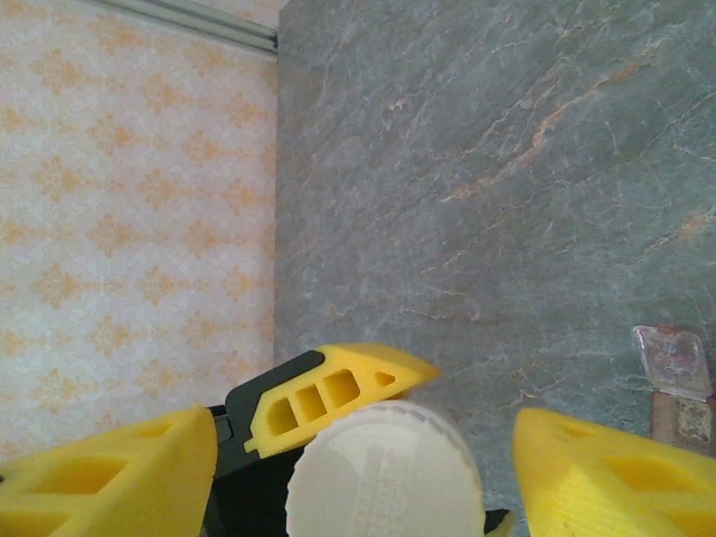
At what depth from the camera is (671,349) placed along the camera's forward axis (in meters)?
0.214

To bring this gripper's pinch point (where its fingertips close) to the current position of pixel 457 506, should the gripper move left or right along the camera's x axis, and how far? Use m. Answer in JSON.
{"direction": "right", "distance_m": 0.019}

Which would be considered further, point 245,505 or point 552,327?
point 552,327

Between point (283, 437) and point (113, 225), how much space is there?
23.13 inches

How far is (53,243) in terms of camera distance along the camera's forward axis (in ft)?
1.892

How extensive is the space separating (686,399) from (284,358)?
0.509 m

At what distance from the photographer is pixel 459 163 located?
362 mm

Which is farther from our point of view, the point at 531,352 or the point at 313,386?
the point at 531,352

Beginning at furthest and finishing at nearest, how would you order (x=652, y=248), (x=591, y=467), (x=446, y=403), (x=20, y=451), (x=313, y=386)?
(x=20, y=451)
(x=446, y=403)
(x=652, y=248)
(x=313, y=386)
(x=591, y=467)

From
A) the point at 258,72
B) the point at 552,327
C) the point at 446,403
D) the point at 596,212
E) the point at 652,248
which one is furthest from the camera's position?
the point at 258,72

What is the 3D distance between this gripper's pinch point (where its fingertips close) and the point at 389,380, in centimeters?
4.7

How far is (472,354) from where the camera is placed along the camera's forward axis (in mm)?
351

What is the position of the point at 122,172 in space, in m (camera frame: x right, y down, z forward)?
(-0.343, -0.131, 0.620)

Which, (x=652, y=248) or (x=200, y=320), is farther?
(x=200, y=320)

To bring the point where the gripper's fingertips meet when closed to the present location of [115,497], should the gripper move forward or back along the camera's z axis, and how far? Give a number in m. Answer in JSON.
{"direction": "back", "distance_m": 0.035}

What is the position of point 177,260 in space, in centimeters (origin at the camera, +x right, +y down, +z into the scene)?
(-28.4, -0.7, 66.7)

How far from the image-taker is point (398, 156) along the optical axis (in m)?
0.427

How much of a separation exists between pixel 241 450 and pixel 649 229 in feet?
0.787

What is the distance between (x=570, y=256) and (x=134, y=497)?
281 mm

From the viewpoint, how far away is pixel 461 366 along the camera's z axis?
361mm

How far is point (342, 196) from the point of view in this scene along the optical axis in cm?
51.2

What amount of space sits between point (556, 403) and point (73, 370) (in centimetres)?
61.0

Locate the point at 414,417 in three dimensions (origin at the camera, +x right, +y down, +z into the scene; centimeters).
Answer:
(1.1, 3.2, 9.2)

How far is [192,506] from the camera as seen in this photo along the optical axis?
0.267ft

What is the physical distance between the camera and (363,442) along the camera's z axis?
93 mm

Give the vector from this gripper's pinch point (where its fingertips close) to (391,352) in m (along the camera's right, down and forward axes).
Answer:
(0.009, -0.005, 0.057)

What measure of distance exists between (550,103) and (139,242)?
22.61 inches
